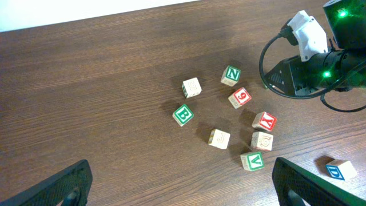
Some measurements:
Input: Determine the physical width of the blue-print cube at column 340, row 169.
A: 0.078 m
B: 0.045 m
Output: B
